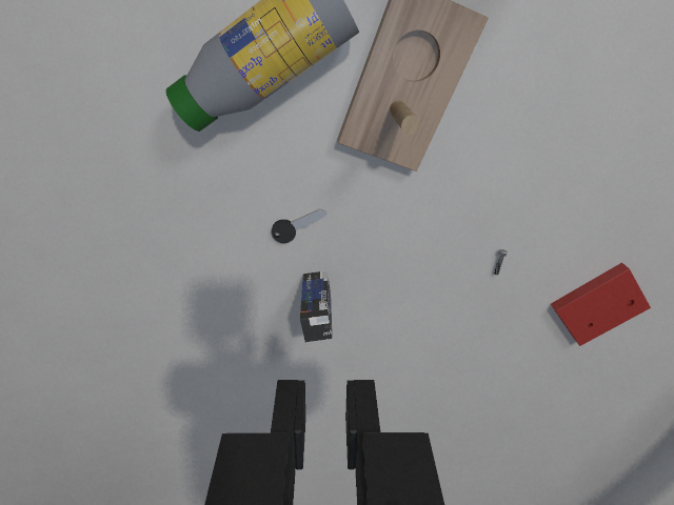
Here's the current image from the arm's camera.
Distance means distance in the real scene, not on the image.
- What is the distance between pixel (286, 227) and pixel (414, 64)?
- 14.0 cm
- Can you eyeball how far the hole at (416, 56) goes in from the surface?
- 0.6 cm
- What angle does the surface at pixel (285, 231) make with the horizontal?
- 1 deg
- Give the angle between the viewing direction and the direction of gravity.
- 28 deg
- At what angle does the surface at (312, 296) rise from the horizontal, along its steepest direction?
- 90 deg
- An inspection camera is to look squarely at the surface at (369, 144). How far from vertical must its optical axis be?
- 0 deg
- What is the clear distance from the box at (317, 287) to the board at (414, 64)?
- 9.9 cm
